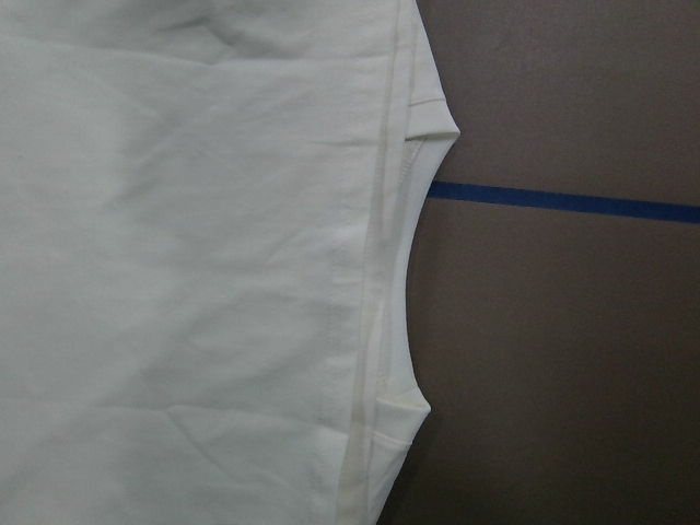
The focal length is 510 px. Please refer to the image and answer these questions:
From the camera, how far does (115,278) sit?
0.305 meters

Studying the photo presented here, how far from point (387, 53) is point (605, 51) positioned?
0.130 meters

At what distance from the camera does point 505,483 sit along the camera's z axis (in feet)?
0.974

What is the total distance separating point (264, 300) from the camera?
29.9cm

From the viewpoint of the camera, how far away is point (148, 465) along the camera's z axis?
11.79 inches

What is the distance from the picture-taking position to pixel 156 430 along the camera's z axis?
30.0cm

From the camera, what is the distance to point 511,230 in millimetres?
300

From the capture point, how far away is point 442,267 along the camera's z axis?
30.1cm

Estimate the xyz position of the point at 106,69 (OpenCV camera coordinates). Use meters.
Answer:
(-0.151, -0.118, 0.312)

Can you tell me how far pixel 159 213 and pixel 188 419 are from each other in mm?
124

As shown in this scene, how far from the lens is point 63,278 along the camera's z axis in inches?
12.09

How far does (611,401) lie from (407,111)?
20.8 centimetres

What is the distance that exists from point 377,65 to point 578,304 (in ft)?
0.602

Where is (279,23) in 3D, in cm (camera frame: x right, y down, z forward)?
(-4.3, -14.3, 30.4)

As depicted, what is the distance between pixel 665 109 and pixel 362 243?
0.196 m

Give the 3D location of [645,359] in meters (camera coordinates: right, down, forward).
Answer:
(0.172, 0.058, 0.296)

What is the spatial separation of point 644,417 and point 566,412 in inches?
1.80

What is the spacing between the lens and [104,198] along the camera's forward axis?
0.307 m
